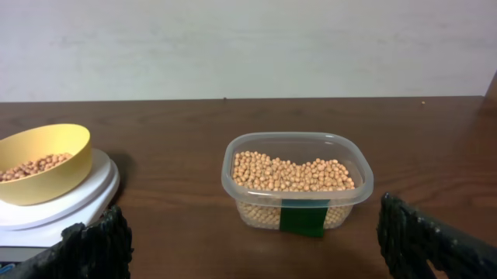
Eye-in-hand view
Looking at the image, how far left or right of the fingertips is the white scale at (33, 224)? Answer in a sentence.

To line the gripper up with the white scale at (33, 224), it needs to move 23.2 centimetres left.

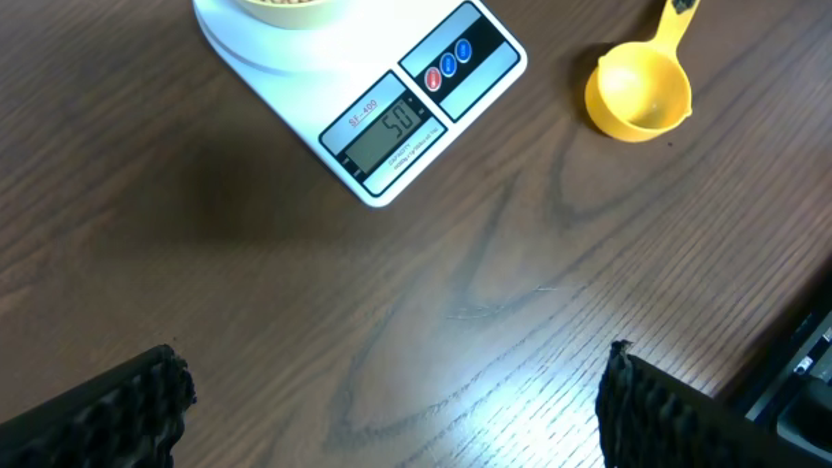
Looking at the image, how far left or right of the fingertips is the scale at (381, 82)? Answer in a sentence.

To line the gripper up with the scale at (381, 82), it needs to move 1.1 centimetres left.

